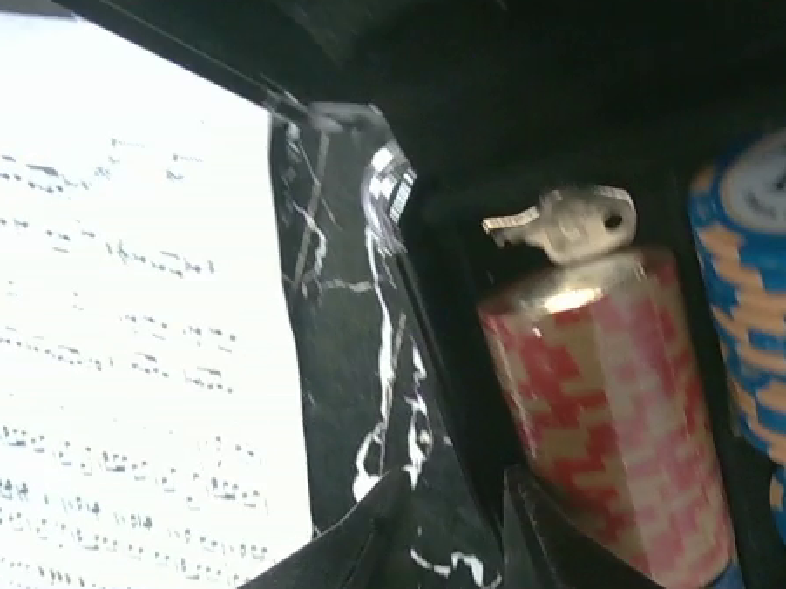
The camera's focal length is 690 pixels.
Input: Report fingertip-to-page at pixel (103, 422) range. Give it in centimetres.
Output: 14.9 cm
